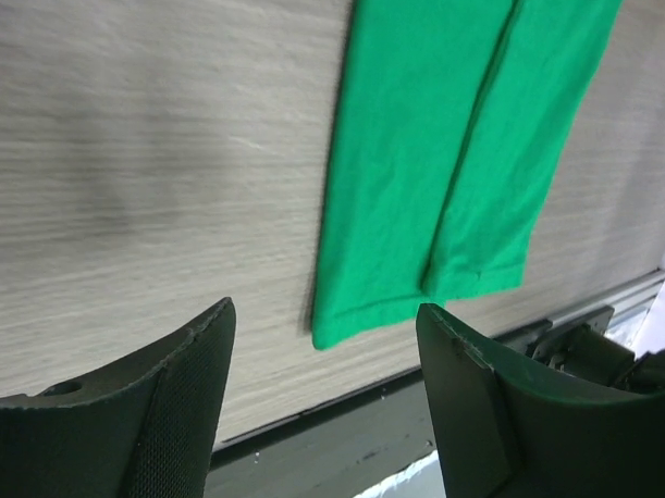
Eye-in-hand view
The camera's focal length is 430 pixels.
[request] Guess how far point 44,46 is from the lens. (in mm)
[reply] Looks like 129mm.
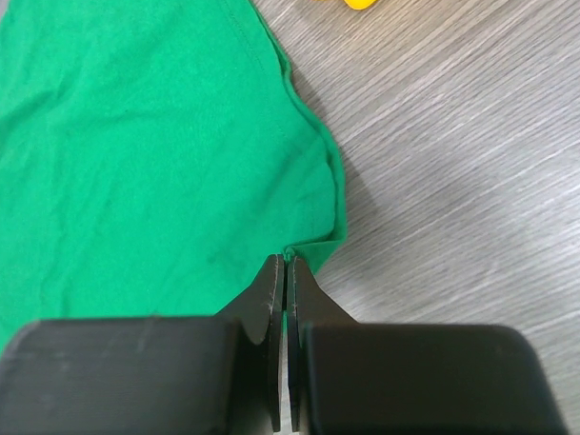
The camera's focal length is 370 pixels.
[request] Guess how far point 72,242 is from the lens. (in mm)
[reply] Looks like 331mm.
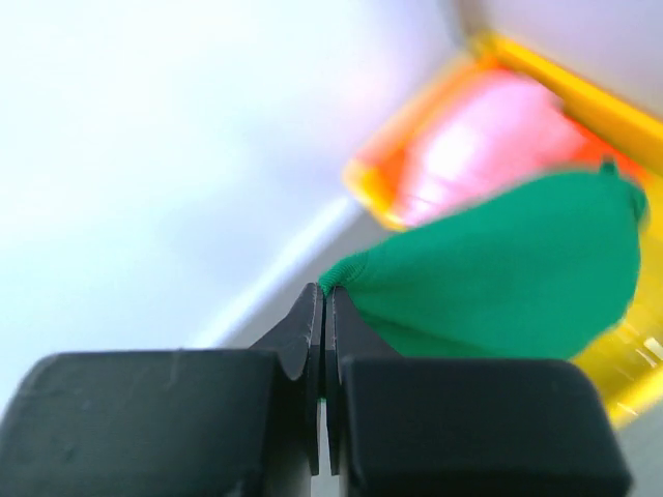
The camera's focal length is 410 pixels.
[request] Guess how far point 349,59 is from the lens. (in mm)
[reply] Looks like 428mm.
